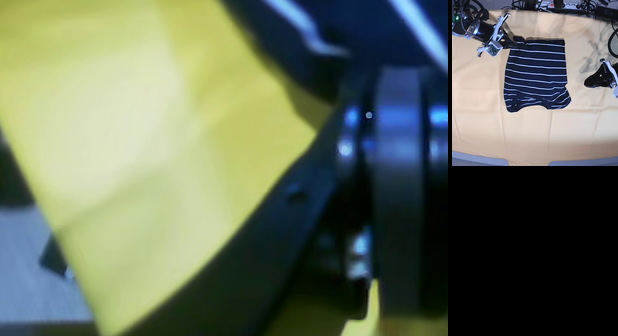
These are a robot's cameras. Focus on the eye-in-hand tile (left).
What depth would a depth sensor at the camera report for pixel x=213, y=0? 9.2 in.
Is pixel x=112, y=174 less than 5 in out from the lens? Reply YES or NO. NO.
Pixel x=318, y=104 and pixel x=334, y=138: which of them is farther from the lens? Pixel x=318, y=104.
